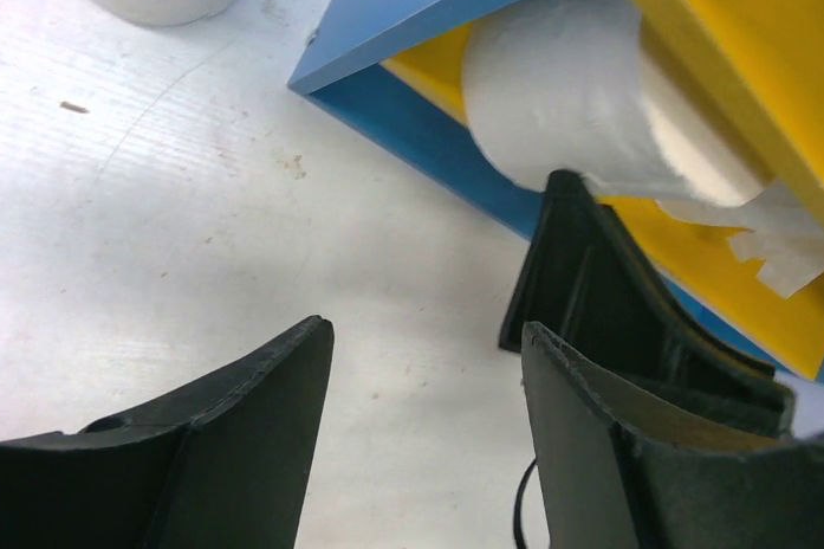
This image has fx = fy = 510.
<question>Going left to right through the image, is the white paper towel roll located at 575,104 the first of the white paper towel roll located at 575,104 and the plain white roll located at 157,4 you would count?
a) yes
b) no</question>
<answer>b</answer>
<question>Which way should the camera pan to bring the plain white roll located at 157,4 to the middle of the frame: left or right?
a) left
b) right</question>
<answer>a</answer>
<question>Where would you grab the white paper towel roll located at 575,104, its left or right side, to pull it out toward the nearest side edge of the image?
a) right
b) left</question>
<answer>a</answer>
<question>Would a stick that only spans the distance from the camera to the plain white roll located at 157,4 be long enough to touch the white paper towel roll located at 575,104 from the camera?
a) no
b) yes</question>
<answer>b</answer>
